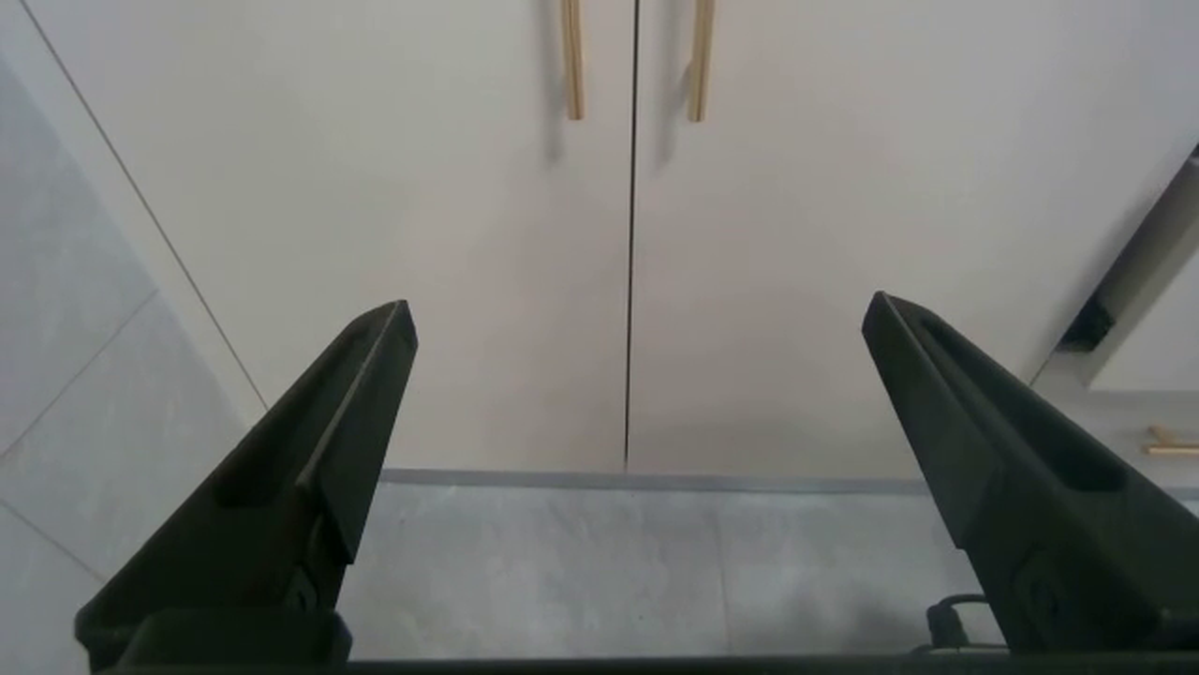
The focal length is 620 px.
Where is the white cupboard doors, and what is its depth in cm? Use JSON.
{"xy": [843, 225], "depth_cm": 46.0}
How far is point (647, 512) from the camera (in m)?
0.772
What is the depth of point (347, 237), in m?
0.477
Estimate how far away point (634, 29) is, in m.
0.366
